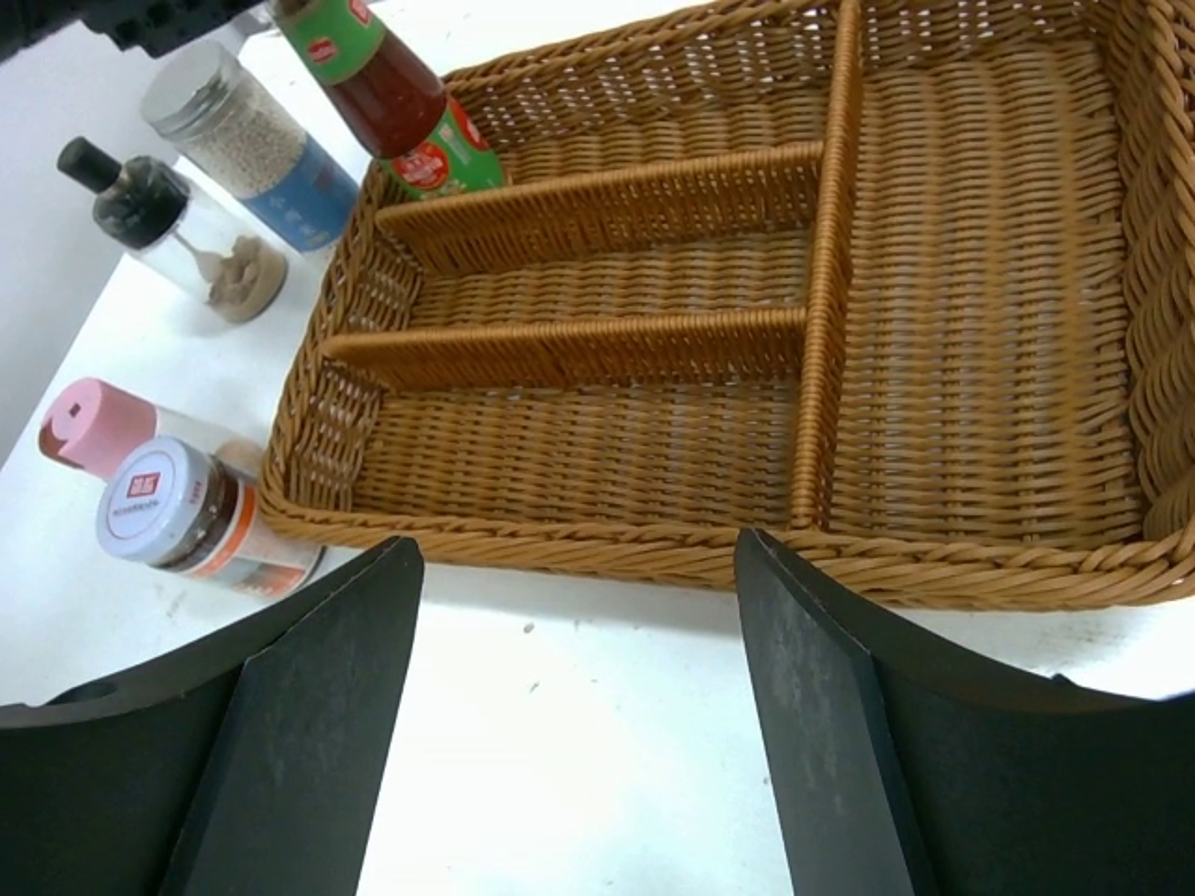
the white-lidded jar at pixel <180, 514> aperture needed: 5.6 cm
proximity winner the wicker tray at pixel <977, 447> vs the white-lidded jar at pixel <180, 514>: the wicker tray
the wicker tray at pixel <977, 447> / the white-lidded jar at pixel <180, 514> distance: 34.6 cm
